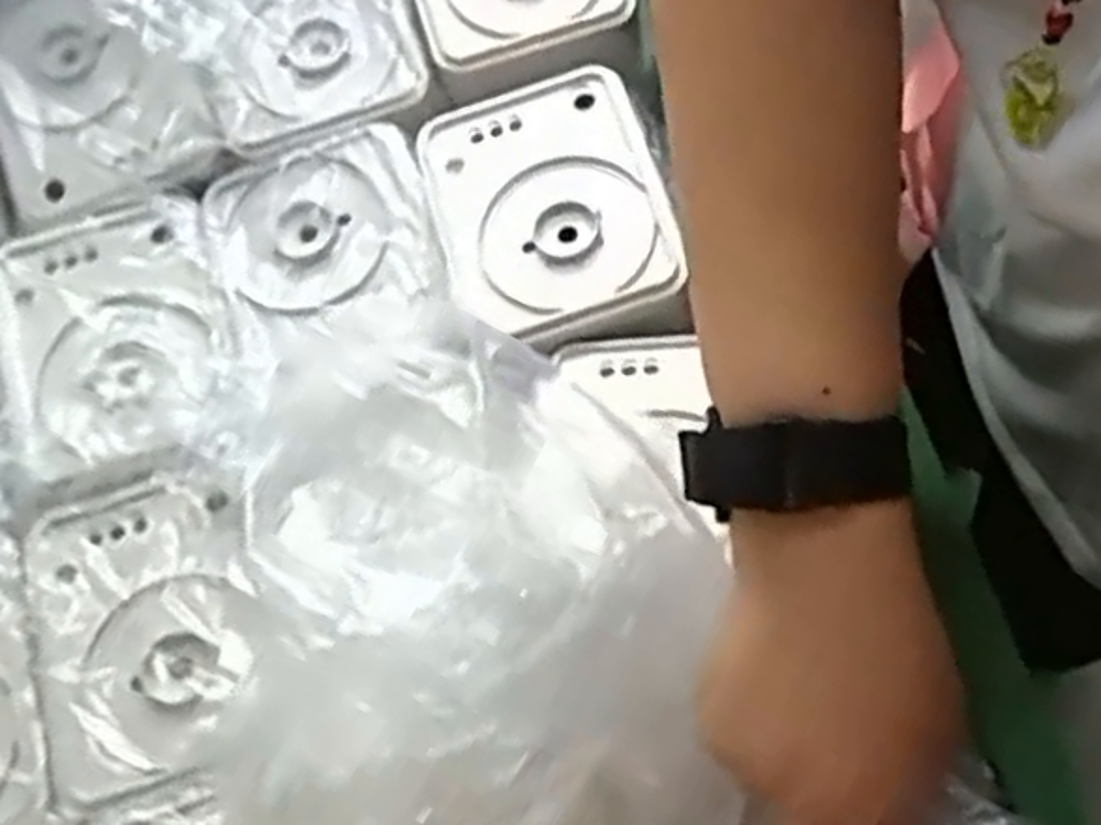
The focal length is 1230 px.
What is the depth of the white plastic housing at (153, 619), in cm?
48.0
